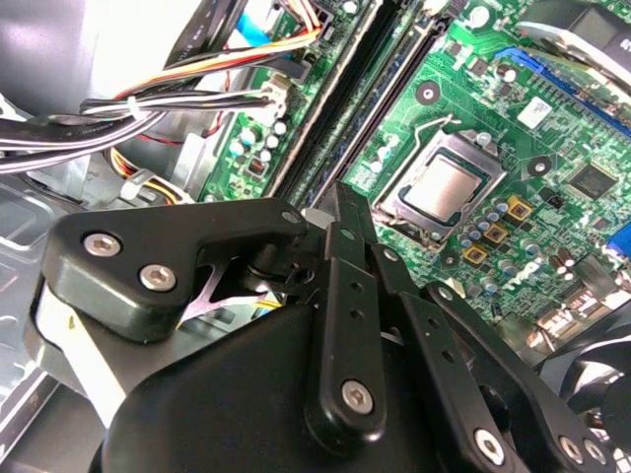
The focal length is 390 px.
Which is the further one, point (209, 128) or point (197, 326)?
point (197, 326)

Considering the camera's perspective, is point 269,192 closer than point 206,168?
Yes

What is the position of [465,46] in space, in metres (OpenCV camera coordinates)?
(0.072, -0.088, 0.183)

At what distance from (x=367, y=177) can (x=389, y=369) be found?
0.499 ft

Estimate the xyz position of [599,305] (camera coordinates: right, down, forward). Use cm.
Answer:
(17.8, 4.5, 24.1)

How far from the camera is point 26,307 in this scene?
0.15 meters

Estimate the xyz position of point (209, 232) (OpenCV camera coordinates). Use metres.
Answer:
(-0.025, 0.000, 0.095)

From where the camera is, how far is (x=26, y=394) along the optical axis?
0.547 feet

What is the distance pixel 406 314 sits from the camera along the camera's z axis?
0.10 meters

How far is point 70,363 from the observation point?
0.07 m

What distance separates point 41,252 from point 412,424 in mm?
167

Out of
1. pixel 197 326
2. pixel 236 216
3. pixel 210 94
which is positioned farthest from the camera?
pixel 197 326

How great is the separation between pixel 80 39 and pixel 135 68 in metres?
0.03

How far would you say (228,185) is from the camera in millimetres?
235

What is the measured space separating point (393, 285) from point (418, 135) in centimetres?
11.8

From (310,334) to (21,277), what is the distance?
0.14 meters

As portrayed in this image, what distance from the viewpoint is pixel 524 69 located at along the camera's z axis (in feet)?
0.61

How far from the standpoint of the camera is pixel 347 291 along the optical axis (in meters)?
0.09

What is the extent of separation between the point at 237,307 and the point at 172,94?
18.7cm

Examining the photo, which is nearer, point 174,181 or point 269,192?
point 269,192

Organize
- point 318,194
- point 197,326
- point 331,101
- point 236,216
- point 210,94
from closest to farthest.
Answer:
1. point 236,216
2. point 210,94
3. point 331,101
4. point 318,194
5. point 197,326

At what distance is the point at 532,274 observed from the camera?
9.80 inches

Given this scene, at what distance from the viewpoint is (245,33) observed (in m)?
0.15
